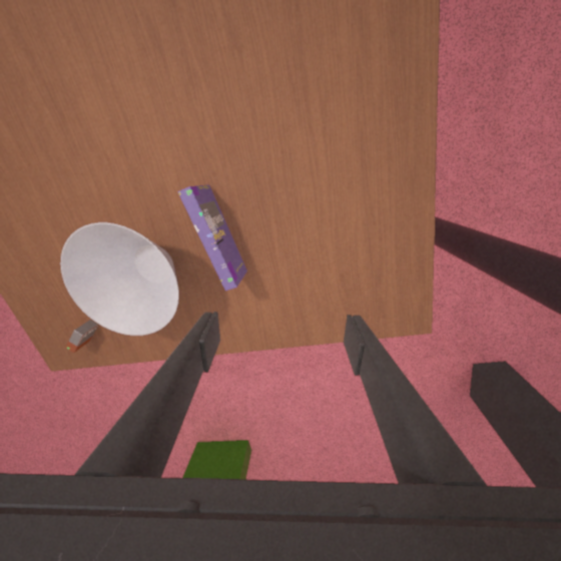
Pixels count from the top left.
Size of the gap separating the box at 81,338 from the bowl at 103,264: 11.6 centimetres
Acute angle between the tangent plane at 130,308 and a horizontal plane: 60°
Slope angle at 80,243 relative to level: 61°
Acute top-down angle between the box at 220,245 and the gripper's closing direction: 69°
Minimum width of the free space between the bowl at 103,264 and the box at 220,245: 5.0 centimetres
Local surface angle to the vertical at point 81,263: 30°
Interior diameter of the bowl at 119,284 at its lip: 16.3 centimetres
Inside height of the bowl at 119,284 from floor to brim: 8.3 centimetres
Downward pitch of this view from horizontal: 67°
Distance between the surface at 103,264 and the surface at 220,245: 19.7 centimetres
